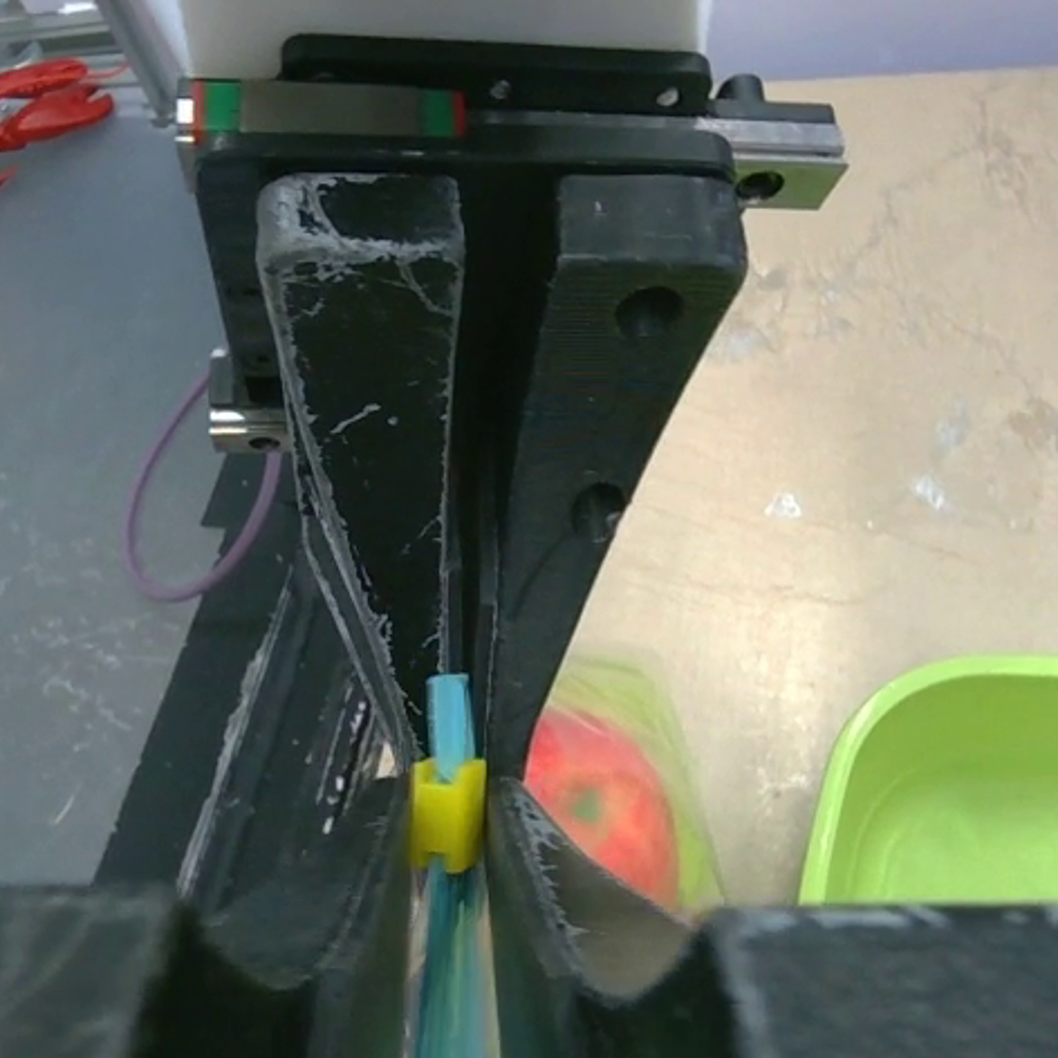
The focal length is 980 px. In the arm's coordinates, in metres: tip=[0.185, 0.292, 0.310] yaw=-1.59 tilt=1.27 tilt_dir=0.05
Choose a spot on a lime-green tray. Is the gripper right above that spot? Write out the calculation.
Lime-green tray: pixel (1043, 778)
Going straight down, the gripper lands at: (448, 789)
Gap right in the image ≈ 0.186 m
Gap up in the image ≈ 0.073 m
Image right, in the arm's axes = (cos(yaw), sin(yaw)) = (cos(-1.59), sin(-1.59)) = (-0.019, -1.000)
Image up, in the arm's axes = (-sin(yaw), cos(yaw)) = (1.000, -0.019)
Move = gap right · image right + gap up · image up = 0.186 · (-0.019, -1.000) + 0.073 · (1.000, -0.019) = (0.069, -0.187) m
Goal = tip + move = (0.185, 0.292) + (0.069, -0.187) = (0.254, 0.105) m
Length of the move = √(0.069² + (-0.187)²) = 0.199 m
Lined up (within 0.02 m)? 0.199 ≥ 0.02, so no
